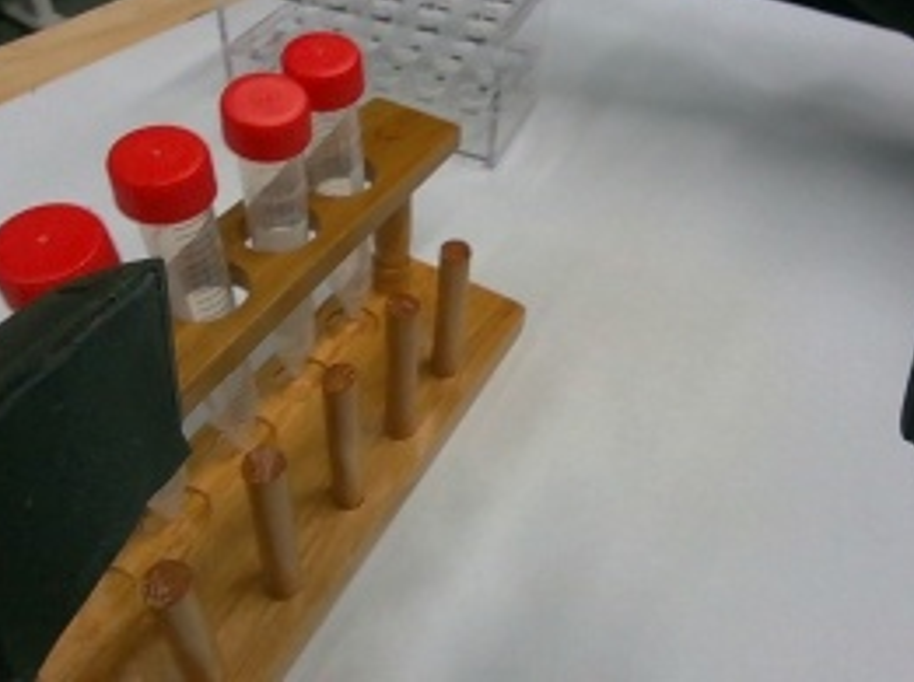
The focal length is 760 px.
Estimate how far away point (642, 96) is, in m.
0.45
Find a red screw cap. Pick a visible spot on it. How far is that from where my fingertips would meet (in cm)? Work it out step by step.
Where the fingertips would meet: at (538, 307), depth ≈ 11.2 cm
Red screw cap: at (264, 99), depth ≈ 17.5 cm
Forward = object depth - fingertip depth = 17.5 - 11.2 = 6.3 cm
Right of the fingertips ≈ -5.7 cm
Down from the fingertips ≈ -4.4 cm
Total distance = √(forward² + right² + down²) = √(6.3² + (-5.7)² + (-4.4)²) = 9.6 cm
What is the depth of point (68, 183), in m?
0.36
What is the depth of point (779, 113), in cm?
44.6
